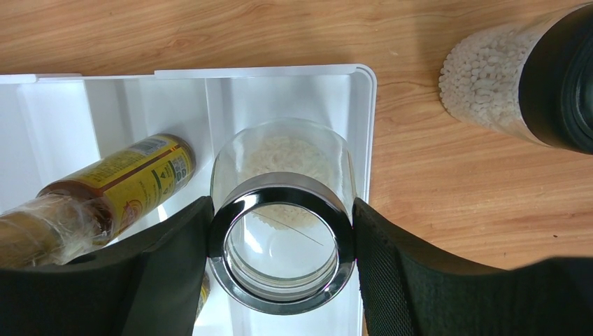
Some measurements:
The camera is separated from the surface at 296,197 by thirteen centimetres.
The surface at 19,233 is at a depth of ten centimetres.
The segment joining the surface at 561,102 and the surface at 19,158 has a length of thirty-five centimetres.
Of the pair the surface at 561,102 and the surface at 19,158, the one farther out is the surface at 19,158.
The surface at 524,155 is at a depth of twenty-three centimetres.
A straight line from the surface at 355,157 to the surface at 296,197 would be ten centimetres long.
